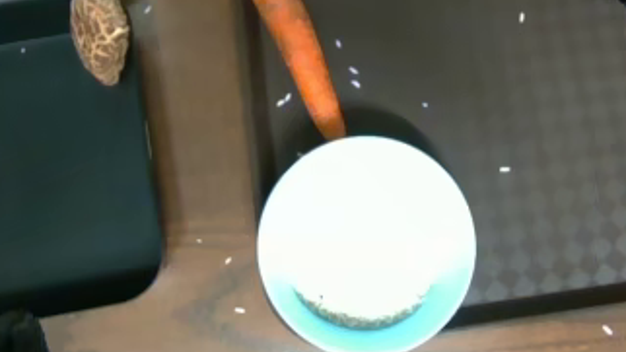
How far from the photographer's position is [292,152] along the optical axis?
0.40 m

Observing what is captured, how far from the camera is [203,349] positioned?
1.285 feet

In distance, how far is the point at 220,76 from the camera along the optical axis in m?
0.41

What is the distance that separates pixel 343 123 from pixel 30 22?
8.28 inches

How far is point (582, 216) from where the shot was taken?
396 millimetres

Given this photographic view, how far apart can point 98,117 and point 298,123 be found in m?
0.13

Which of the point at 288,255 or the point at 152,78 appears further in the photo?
the point at 152,78

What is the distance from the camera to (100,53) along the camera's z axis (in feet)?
1.22

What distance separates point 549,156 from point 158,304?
0.857ft

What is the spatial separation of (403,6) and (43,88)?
239mm

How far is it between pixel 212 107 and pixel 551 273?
0.779ft

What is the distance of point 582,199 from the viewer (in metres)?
0.40

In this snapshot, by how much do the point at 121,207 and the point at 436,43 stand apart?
227 mm

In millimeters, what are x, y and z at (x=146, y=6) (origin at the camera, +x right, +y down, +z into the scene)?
(-110, -113, 419)

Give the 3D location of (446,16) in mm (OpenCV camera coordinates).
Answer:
(90, -107, 413)

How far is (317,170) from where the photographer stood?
362 mm

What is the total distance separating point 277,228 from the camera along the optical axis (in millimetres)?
361

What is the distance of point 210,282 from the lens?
0.40 m

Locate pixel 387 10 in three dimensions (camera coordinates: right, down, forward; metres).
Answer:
(0.050, -0.111, 0.414)

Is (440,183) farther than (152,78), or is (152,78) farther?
(152,78)

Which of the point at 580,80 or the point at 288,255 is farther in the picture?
the point at 580,80
